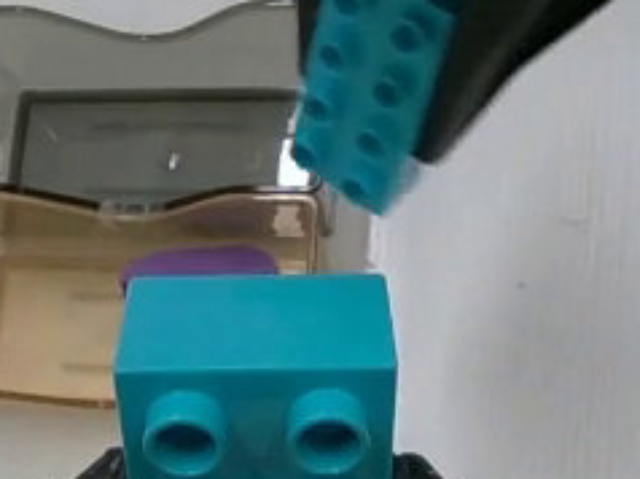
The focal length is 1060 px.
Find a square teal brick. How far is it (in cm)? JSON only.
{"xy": [256, 383], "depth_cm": 11.6}
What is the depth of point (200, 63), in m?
0.46
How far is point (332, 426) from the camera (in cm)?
12.1
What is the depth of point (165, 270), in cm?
42.4
